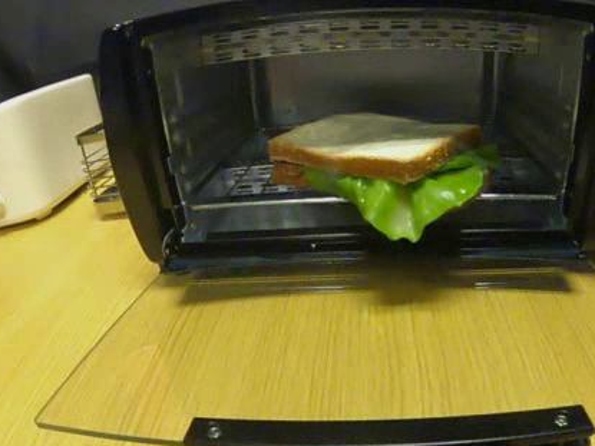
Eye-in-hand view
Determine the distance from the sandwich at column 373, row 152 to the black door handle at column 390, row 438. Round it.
Estimated: 0.19 m.
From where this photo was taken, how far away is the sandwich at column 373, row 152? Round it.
0.26 m.
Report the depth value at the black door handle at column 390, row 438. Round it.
0.13 m.
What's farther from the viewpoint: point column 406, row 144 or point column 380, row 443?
Point column 406, row 144, it's more distant.
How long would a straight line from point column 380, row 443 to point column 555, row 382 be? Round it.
It's about 0.12 m.
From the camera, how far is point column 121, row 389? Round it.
I'd estimate 0.23 m.
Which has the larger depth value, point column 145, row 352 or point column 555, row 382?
The farther one is point column 145, row 352.
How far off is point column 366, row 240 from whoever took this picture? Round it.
Estimated at 0.28 m.
